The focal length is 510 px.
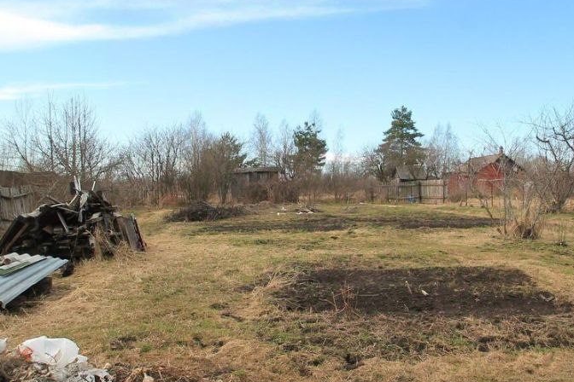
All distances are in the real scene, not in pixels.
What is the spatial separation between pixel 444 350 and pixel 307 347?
4.74 feet

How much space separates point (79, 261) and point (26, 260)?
2386 millimetres

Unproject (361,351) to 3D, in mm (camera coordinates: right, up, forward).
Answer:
(795, -1672, 5316)

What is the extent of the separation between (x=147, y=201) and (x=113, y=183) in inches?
123

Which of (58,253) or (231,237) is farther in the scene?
(231,237)

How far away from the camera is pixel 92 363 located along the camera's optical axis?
15.5 feet

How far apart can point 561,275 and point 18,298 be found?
28.9 feet

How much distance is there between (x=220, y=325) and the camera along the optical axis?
6.46 meters

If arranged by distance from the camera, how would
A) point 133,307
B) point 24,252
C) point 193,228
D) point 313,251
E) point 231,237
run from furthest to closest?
point 193,228, point 231,237, point 313,251, point 24,252, point 133,307

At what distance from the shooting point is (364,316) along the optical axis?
6.68 m

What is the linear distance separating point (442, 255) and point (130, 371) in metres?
9.10

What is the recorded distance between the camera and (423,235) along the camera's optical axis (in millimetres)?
15768

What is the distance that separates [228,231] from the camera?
60.1 ft

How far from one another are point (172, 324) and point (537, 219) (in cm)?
1140

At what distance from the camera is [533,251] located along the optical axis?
39.7ft

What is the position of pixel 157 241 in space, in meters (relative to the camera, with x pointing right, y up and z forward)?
(-3.77, -1.52, 15.89)

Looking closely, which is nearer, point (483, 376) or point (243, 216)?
point (483, 376)

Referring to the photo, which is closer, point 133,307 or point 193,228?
point 133,307

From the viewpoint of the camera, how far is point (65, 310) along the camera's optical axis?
23.7 ft

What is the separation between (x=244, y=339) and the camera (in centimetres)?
582

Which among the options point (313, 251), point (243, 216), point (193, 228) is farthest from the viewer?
point (243, 216)

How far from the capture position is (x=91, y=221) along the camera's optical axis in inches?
467

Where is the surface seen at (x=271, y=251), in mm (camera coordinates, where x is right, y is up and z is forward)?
(-330, -1501, 12769)
